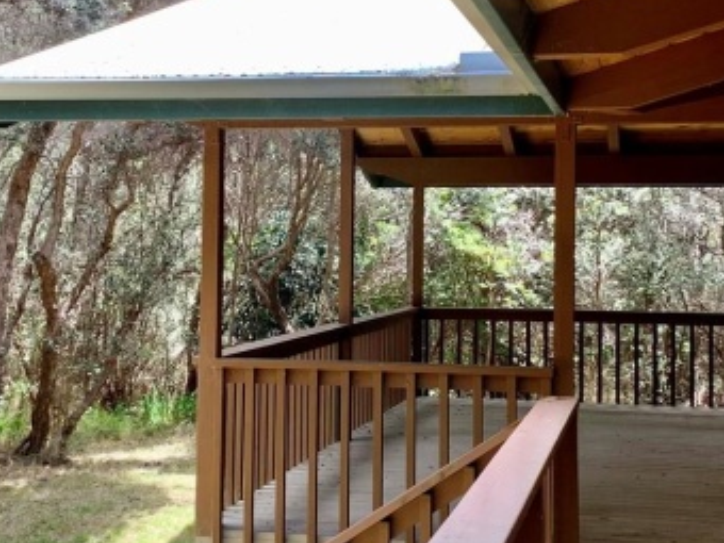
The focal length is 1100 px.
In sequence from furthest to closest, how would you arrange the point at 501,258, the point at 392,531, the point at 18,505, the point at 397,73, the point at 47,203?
the point at 501,258, the point at 47,203, the point at 18,505, the point at 397,73, the point at 392,531

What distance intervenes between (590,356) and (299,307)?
3799mm

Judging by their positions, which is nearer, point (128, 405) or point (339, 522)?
point (339, 522)

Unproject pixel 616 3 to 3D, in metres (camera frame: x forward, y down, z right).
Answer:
(3.34, -0.81, 0.77)

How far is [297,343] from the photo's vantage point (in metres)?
6.40

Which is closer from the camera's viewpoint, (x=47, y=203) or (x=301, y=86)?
(x=301, y=86)

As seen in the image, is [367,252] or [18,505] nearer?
[18,505]

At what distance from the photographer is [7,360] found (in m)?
12.1

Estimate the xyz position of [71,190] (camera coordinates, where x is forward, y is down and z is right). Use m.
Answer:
(12.66, -0.94, -3.38)

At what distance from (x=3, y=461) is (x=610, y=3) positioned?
995cm

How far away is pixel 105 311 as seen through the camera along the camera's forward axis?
42.0 ft

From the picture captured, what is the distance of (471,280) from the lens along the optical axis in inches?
586

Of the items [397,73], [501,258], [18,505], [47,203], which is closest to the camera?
[397,73]

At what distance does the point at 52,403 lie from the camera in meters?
12.2

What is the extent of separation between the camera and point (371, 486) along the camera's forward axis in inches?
229

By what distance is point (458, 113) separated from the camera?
5072 mm

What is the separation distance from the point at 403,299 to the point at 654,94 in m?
10.4

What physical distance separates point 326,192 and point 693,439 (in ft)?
23.4

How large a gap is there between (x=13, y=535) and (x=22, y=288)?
3.27m

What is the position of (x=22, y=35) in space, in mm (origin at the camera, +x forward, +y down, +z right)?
(11381, -2487, -3576)

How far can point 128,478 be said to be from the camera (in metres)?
11.6

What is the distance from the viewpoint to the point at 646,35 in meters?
3.28

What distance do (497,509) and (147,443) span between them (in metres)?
11.3
